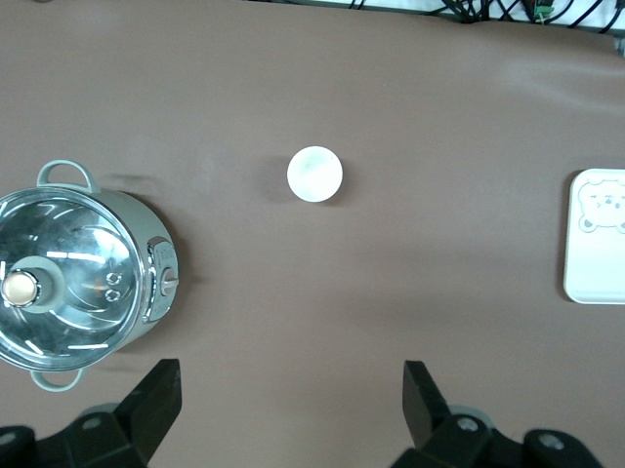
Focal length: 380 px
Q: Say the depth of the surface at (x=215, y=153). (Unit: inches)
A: 24.0
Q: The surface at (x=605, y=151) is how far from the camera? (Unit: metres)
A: 0.614
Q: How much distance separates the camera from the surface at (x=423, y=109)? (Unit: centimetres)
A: 60.8
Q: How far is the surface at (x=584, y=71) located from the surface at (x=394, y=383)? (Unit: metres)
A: 0.598
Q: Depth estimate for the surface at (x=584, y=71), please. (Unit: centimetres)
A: 60.7
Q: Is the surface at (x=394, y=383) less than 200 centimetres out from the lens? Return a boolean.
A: True
